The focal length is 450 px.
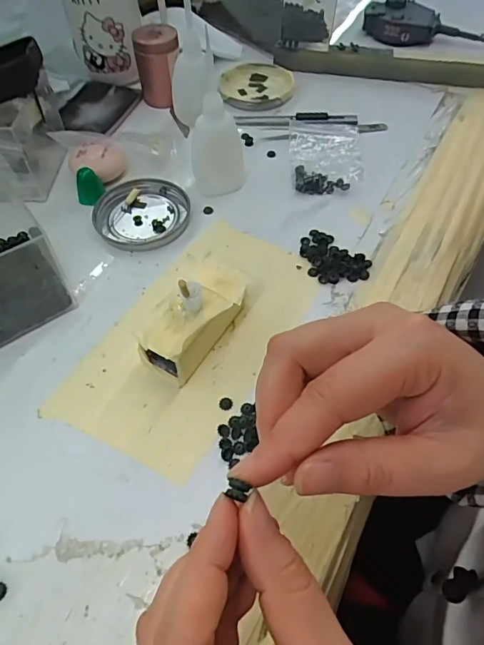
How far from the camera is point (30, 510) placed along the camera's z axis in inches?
9.96

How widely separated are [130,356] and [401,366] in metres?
0.198

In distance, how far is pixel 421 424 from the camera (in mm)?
169

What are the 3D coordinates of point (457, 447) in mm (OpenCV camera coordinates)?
(77, 45, 162)

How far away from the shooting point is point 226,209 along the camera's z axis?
38.6cm

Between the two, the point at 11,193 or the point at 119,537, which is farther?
the point at 11,193

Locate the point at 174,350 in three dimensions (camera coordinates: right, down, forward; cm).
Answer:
(-4.1, 1.7, 27.2)

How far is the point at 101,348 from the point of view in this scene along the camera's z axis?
31.2 centimetres

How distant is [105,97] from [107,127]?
0.055m

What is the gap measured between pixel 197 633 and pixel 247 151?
1.308ft

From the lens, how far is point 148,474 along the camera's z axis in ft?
0.861

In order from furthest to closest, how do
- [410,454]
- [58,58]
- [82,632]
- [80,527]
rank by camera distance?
[58,58] → [80,527] → [82,632] → [410,454]

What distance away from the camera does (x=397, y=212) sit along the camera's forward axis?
1.243 ft

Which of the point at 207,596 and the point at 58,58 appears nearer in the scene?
the point at 207,596

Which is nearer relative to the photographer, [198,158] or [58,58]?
[198,158]

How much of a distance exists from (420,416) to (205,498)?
13.7 centimetres

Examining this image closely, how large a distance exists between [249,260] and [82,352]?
0.141 m

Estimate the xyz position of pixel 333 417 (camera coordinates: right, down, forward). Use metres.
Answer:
(0.031, 0.032, 0.152)

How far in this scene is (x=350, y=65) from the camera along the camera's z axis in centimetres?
50.1

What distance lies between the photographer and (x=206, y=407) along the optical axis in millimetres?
284

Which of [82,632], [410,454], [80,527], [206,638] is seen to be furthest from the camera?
[80,527]

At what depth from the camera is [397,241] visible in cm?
35.8

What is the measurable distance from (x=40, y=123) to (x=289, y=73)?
0.875ft
